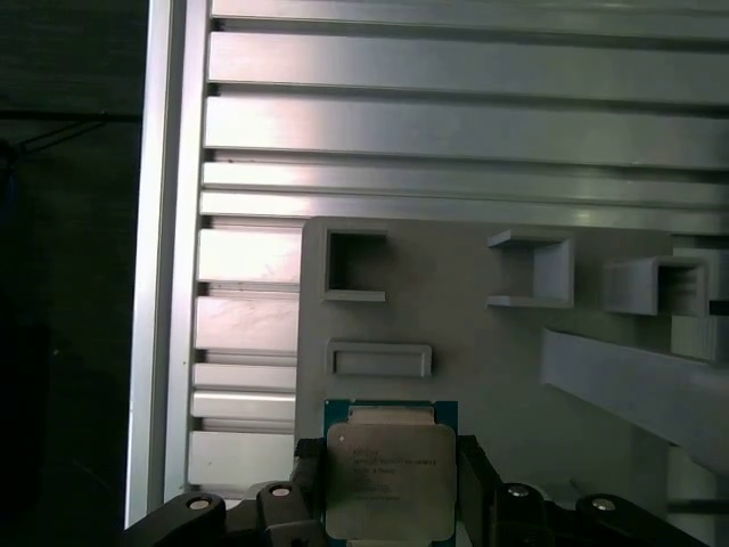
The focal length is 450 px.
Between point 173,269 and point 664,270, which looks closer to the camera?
point 664,270

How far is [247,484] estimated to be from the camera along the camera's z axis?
26.5 centimetres

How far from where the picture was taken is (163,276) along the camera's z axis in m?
0.269

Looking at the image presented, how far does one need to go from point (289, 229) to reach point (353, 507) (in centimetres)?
16.7

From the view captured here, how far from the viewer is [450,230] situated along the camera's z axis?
0.862 feet

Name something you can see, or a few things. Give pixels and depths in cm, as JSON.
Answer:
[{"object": "cpu", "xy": [390, 462], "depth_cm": 14.7}]

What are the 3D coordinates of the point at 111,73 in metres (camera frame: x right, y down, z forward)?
(-0.635, -0.517, 1.130)

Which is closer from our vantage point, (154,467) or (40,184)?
(154,467)

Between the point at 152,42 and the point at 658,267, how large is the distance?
313 millimetres

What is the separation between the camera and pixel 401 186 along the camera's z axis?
27.0 centimetres

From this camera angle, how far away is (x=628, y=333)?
10.32 inches

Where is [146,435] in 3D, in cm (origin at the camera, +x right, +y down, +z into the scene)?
(-12.8, 9.3, 26.6)

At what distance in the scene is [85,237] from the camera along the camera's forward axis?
1.119m

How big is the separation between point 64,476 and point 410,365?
3.957 ft

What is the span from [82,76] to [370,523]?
4.422ft

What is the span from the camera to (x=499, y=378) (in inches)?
10.26

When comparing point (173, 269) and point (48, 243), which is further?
point (48, 243)

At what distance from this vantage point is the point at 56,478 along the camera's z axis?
3.568 ft
